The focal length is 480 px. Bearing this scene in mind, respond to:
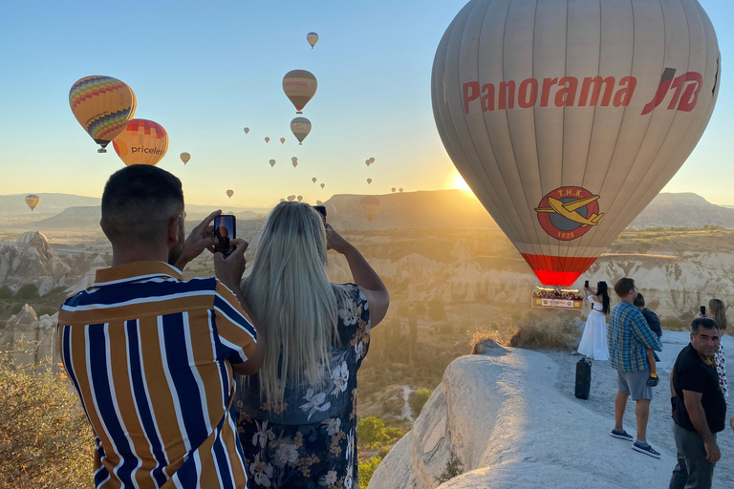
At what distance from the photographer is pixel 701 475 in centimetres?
357

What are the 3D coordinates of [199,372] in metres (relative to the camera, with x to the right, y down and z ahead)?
(-0.47, 0.36, 1.36)

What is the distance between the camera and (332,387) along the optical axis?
198cm

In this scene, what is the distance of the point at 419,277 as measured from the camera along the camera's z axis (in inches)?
2046

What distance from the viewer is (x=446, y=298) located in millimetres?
47094

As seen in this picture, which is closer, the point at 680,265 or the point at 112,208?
the point at 112,208

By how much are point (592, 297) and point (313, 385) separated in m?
7.95

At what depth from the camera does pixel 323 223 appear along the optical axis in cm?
206

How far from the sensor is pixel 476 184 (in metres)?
13.0

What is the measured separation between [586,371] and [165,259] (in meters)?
7.56

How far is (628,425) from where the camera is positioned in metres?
6.51

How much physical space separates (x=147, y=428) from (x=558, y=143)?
1113 cm

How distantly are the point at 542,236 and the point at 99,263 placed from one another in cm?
5480

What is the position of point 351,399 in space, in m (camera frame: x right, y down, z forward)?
(-0.07, 0.67, 2.10)

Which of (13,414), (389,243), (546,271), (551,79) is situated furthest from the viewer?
(389,243)

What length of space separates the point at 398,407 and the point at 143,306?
22.1 m

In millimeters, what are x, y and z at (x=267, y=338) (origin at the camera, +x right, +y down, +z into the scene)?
(-380, 359, 1844)

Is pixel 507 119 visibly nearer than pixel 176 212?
No

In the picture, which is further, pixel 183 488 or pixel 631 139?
pixel 631 139

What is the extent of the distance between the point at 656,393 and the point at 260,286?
8291 mm

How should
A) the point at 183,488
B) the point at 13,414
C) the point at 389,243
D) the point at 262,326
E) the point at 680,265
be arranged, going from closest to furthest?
the point at 183,488 < the point at 262,326 < the point at 13,414 < the point at 680,265 < the point at 389,243

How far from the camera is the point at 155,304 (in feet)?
4.41

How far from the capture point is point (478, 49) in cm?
1127
